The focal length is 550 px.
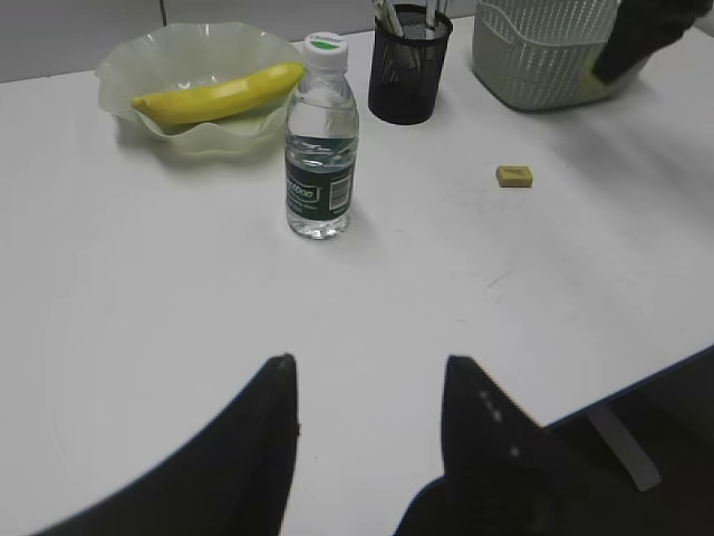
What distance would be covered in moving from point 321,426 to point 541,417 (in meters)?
0.155

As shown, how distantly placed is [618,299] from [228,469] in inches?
18.25

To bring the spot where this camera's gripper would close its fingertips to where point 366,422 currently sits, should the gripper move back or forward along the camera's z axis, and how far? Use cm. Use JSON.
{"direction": "forward", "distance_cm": 25.6}

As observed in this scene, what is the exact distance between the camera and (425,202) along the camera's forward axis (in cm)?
53.8

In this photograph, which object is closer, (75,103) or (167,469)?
(167,469)

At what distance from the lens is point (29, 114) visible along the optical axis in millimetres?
585

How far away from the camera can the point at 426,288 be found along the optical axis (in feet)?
1.521

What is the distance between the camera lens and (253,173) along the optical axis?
549 millimetres

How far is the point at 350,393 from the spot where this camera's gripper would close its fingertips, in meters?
0.280

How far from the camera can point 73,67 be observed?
64.4 cm

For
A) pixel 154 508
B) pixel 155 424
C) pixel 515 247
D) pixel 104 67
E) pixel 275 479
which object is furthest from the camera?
pixel 104 67

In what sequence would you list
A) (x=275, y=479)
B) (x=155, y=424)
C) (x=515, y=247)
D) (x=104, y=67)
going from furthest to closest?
1. (x=104, y=67)
2. (x=515, y=247)
3. (x=155, y=424)
4. (x=275, y=479)

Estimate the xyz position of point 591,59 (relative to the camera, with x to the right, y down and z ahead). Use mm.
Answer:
(260, -207, 613)

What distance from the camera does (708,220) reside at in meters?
0.552

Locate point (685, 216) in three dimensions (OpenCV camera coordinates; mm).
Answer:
(329, -31, 555)

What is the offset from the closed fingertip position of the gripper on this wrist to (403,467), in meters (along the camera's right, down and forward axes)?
(0.028, 0.112, 0.238)

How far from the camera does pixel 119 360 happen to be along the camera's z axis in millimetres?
395

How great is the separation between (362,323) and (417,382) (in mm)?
65

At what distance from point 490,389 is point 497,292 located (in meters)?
0.379

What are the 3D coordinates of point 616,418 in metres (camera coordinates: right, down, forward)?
(0.556, 0.368, 1.189)

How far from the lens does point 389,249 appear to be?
1.613ft

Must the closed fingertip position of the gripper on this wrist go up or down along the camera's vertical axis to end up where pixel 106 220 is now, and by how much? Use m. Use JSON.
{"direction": "up", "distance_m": 0.055}

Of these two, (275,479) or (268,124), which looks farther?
(268,124)

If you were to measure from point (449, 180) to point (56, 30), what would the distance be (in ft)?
1.511

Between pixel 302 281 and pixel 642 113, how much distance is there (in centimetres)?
49.5

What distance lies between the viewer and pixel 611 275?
0.490m

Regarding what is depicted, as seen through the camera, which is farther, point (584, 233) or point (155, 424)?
point (584, 233)
